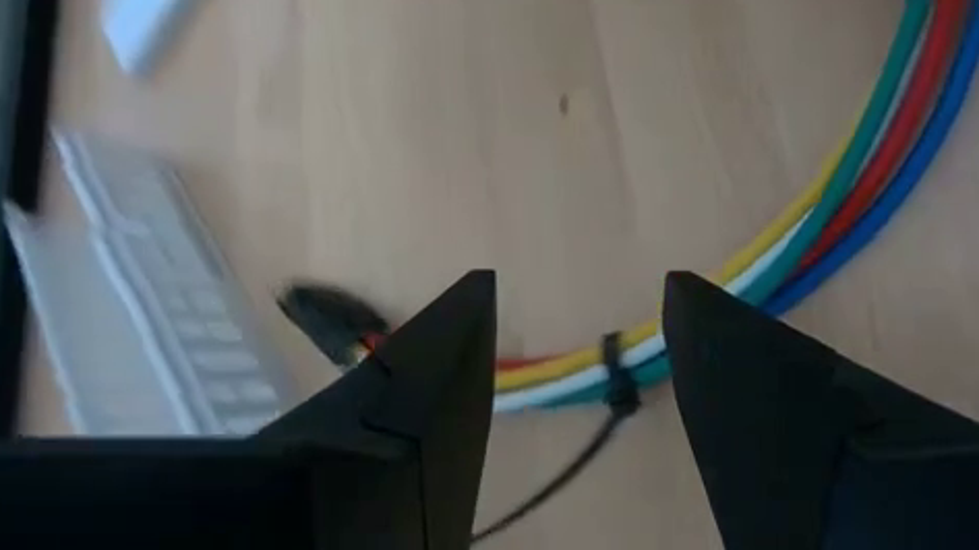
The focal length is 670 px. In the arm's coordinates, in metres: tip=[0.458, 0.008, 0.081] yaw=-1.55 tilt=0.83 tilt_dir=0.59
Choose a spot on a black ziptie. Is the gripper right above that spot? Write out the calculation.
Black ziptie: pixel (621, 369)
Where the gripper would land: (713, 336)
Error right in the image ≈ -0.023 m
Error up in the image ≈ -0.008 m
Image right, in the arm's axes = (cos(yaw), sin(yaw)) = (cos(-1.55), sin(-1.55)) = (0.021, -1.000)
Image up, in the arm's axes = (-sin(yaw), cos(yaw)) = (1.000, 0.021)
Move = error right · image right + error up · image up = -0.023 · (0.021, -1.000) + (-0.008) · (1.000, 0.021) = (-0.008, 0.023) m
New position = tip + move = (0.458, 0.008) + (-0.008, 0.023) = (0.450, 0.031) m
Distance to move = √((-0.008)² + 0.023²) = 0.024 m
Lined up (within 0.02 m)? 0.024 ≥ 0.02, so no
